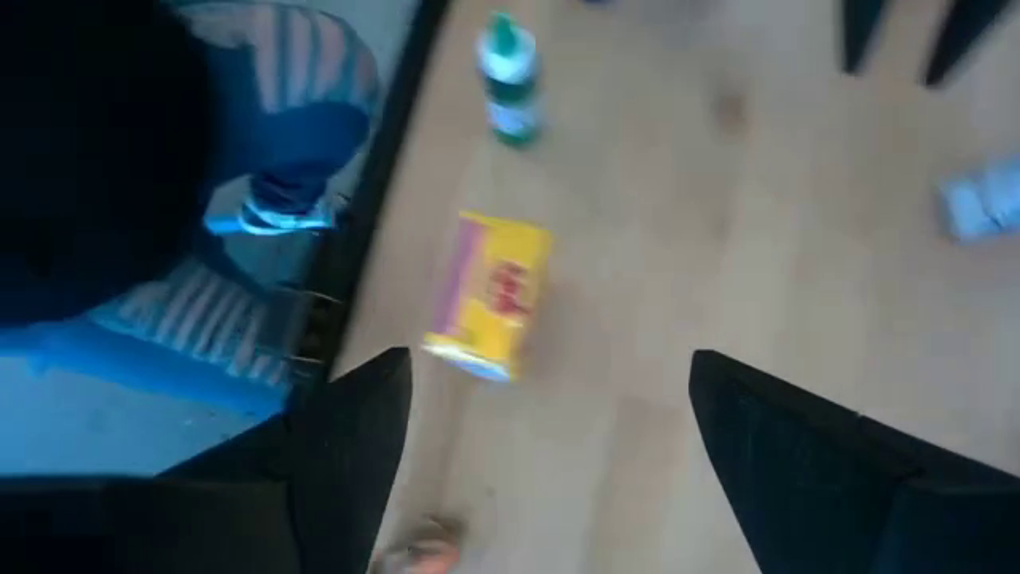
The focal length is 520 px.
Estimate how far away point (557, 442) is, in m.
0.337
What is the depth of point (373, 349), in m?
0.360
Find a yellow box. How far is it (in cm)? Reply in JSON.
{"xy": [491, 298], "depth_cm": 22.9}
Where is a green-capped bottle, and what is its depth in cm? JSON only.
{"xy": [507, 80], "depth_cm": 29.3}
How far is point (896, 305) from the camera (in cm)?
33.2
